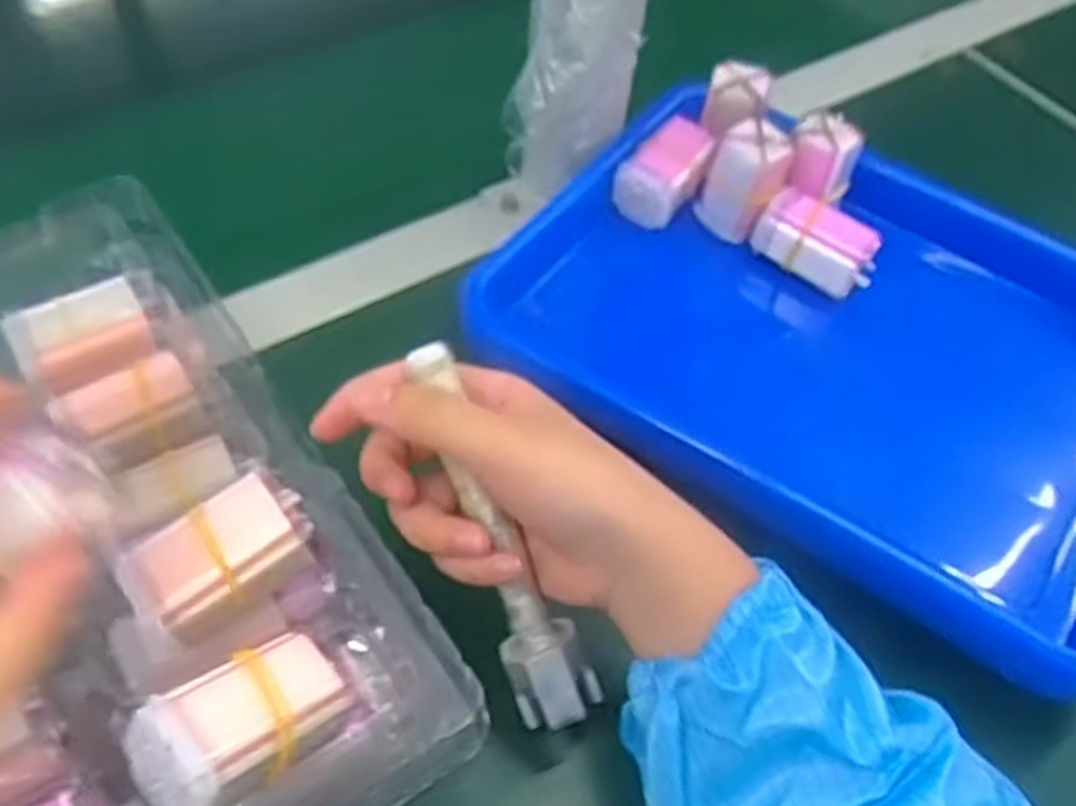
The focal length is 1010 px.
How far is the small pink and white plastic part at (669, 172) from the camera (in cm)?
55.2
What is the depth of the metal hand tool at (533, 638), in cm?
37.5
